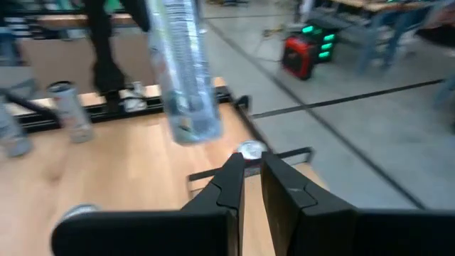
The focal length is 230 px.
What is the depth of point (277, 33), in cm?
415.9
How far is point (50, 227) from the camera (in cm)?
42.6
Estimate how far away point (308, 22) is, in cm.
312.7
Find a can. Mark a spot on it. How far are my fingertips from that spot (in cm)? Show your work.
Where the fingertips would meet: pixel (251, 168), depth ≈ 10.9 cm
Can: pixel (62, 92), depth ≈ 52.1 cm
Ahead = object depth - fingertip depth = 52.1 - 10.9 = 41.2 cm
Right of the fingertips ≈ -39.1 cm
Down from the fingertips ≈ -10.2 cm
Straight-line distance = √(ahead² + right² + down²) = √(41.2² + (-39.1)² + (-10.2)²) = 57.7 cm
